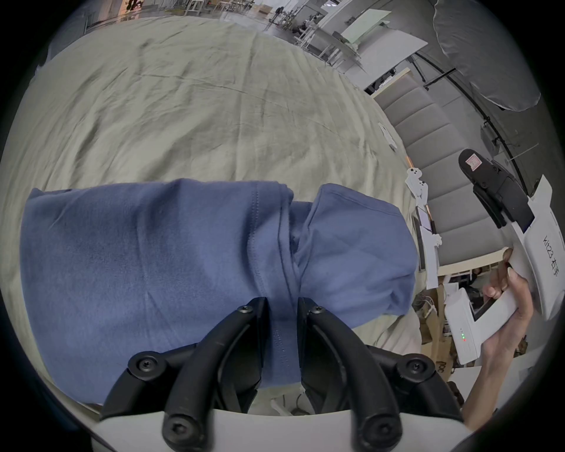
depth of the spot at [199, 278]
Around 4 in
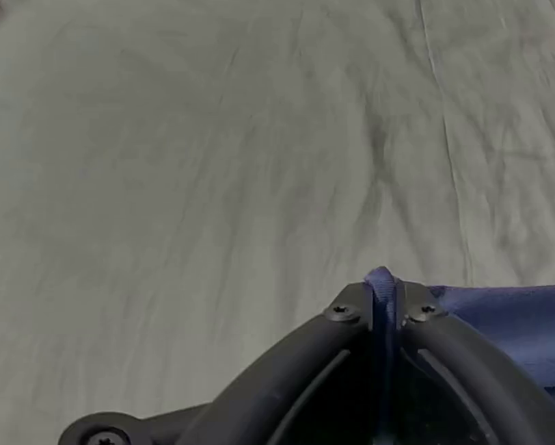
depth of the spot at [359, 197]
Around 11 in
